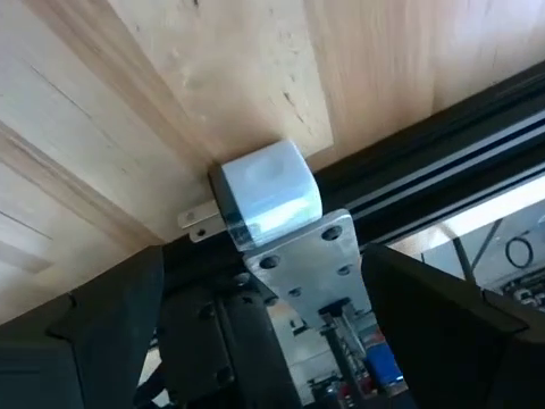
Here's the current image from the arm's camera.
depth at the spot at pixel 371,272: 10.6 cm
nearer item, the spot at pixel 98,347 vs the spot at pixel 76,197: the spot at pixel 98,347
the spot at pixel 517,247 z-depth: 388.3 cm
the spot at pixel 401,322 or the spot at pixel 334,58 nearer camera: the spot at pixel 401,322
viewer distance to the spot at pixel 111,239: 15.5 cm
the spot at pixel 371,272 → the spot at pixel 517,247 length: 448.7 cm
